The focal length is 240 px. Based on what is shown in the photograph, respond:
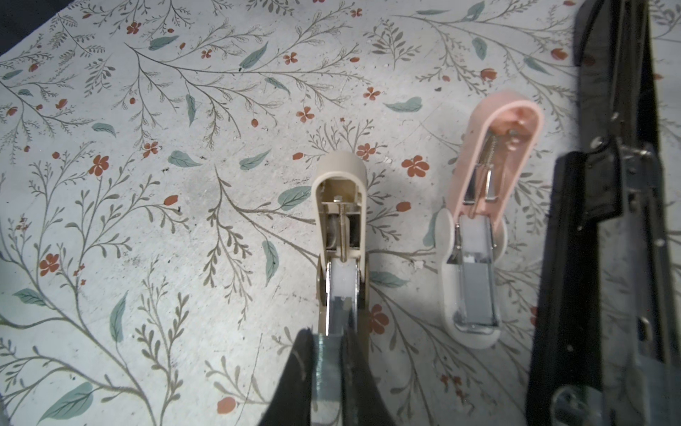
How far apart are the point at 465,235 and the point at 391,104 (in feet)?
0.354

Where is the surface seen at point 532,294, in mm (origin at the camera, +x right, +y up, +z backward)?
(111, -45, -130)

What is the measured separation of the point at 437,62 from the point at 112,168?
280 millimetres

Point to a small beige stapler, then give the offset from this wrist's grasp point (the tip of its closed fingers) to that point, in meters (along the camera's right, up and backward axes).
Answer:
(341,206), offset (0.006, 0.051, -0.003)

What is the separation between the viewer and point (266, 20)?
239 mm

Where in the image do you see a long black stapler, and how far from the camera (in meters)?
(607, 221), 0.116 meters

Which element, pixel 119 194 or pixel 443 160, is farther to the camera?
pixel 119 194

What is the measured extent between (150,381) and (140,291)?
0.168 feet

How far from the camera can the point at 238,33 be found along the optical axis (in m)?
0.237

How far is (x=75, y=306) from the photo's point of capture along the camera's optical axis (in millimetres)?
162

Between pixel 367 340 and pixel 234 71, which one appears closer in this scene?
pixel 367 340

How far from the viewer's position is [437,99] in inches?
7.11

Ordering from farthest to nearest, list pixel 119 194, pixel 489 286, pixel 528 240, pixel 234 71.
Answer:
pixel 234 71
pixel 119 194
pixel 528 240
pixel 489 286

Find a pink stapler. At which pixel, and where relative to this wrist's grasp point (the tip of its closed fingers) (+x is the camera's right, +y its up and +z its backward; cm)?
(486,221), offset (8.4, 4.3, -3.0)

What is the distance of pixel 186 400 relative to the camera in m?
0.135

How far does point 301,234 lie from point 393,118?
10.6 cm

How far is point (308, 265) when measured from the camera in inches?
5.95

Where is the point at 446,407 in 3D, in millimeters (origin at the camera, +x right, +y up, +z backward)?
(59, -93, -118)

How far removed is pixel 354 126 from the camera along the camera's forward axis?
18.2 cm

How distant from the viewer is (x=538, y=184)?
150mm
